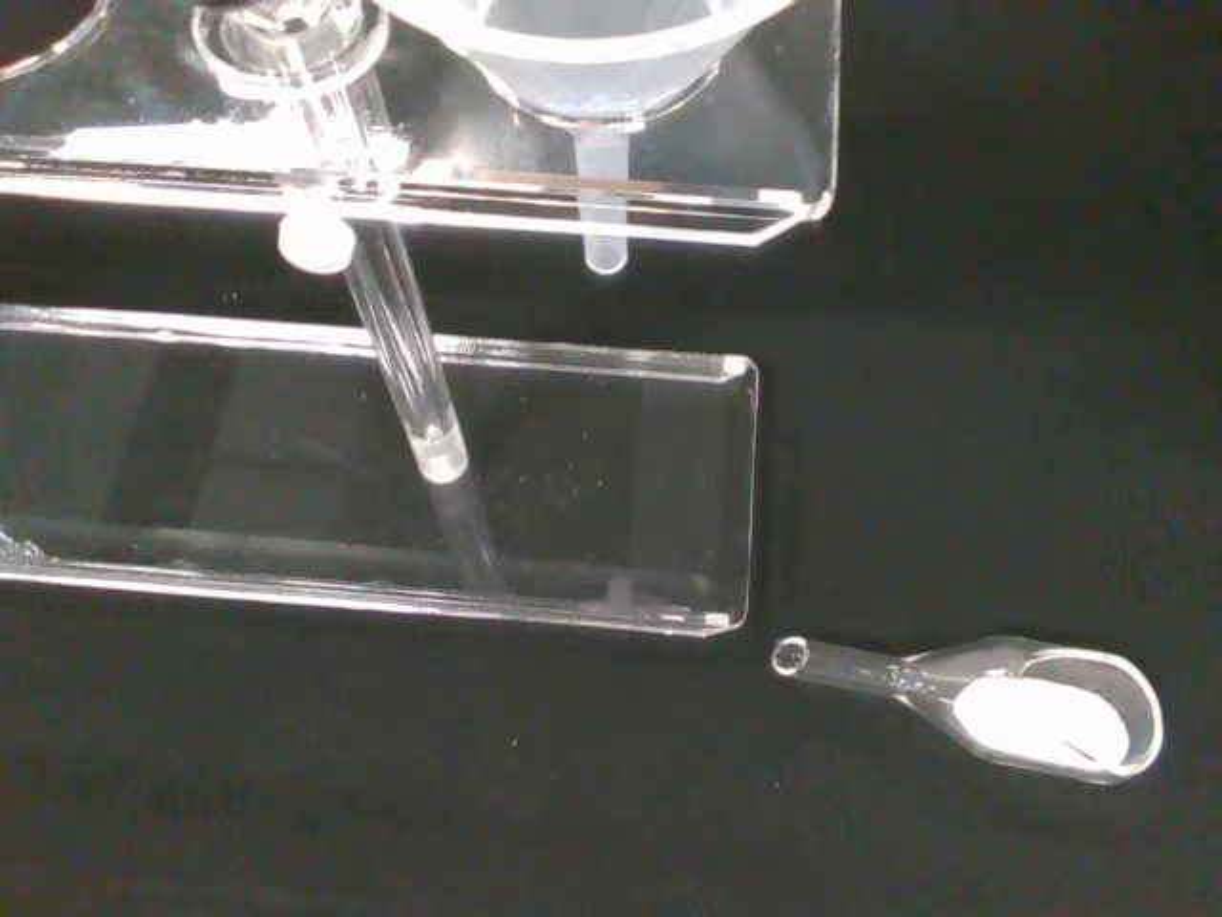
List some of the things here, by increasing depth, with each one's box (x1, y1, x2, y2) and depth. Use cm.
white plastic funnel: [378, 0, 794, 273], 17.5 cm
clear glass tube: [346, 225, 470, 485], 27.9 cm
clear glass scoop: [771, 636, 1163, 783], 33.1 cm
clear acrylic rack: [0, 0, 840, 636], 37.7 cm

